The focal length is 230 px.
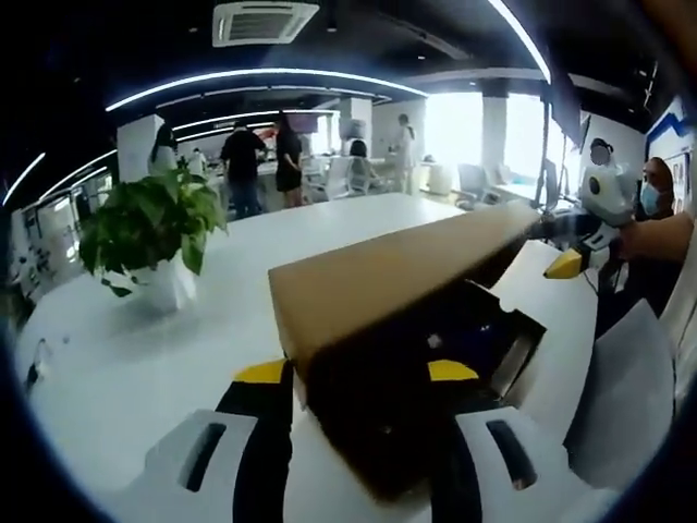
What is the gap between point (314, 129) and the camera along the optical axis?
313.2 centimetres

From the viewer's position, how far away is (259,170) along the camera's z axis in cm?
276.7

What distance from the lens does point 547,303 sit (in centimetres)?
40.0

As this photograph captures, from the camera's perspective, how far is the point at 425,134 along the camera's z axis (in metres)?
4.946

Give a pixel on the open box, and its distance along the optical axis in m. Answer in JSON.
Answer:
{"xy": [521, 351], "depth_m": 0.229}

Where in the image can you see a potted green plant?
[153, 229]

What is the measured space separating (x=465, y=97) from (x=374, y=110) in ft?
9.685

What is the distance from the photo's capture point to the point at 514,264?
0.567 metres

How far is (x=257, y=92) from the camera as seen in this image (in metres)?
3.886

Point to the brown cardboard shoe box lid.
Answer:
(403, 267)

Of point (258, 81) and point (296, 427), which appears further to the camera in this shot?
point (258, 81)

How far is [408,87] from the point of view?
422.4cm

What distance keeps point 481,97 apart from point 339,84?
3311mm

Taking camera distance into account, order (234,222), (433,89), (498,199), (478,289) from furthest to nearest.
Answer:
(433,89)
(498,199)
(234,222)
(478,289)

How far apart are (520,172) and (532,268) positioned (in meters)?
4.200

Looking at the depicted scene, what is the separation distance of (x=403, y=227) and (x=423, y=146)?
525.5cm

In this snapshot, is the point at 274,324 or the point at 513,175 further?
the point at 513,175

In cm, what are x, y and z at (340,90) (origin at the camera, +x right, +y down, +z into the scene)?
(-41.3, -427.0, 468.3)

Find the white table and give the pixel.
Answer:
(131, 360)

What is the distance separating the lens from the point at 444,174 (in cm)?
445.2

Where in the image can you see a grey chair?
(632, 403)

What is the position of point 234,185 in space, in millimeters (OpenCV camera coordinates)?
(-1440, -874, 2350)
